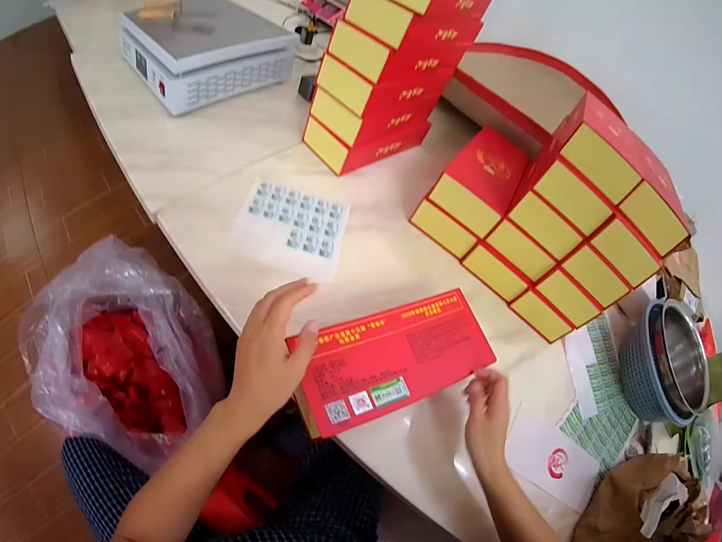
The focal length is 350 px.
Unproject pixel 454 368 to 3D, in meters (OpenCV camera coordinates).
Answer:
(0.119, 0.126, 0.426)

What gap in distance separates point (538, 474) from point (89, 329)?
3.595ft

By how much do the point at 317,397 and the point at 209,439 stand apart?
127mm

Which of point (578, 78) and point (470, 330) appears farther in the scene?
point (578, 78)

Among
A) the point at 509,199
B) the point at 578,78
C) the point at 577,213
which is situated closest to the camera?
the point at 509,199

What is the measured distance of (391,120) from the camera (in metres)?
0.618

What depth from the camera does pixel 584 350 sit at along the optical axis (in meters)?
0.615

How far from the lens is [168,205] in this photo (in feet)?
1.644

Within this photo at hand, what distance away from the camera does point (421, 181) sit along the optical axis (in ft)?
2.334

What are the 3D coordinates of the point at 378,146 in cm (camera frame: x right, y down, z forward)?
(3.5, -24.2, 65.0)

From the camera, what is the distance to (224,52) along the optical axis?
58.2 centimetres

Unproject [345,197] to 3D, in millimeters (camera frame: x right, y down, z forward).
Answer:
(-28, -132, 616)

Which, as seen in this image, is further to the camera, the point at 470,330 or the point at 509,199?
the point at 509,199

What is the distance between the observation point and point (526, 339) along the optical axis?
22.92 inches

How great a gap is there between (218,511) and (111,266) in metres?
0.520

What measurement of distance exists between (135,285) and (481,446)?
65.1 cm

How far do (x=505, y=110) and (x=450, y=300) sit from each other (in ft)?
1.547

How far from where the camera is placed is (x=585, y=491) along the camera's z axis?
0.452m

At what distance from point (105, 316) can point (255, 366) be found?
0.781m

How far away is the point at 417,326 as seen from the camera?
1.453 ft

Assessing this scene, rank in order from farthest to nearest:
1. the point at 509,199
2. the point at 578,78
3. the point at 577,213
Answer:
the point at 578,78 > the point at 577,213 > the point at 509,199

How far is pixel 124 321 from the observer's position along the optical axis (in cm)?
83.7
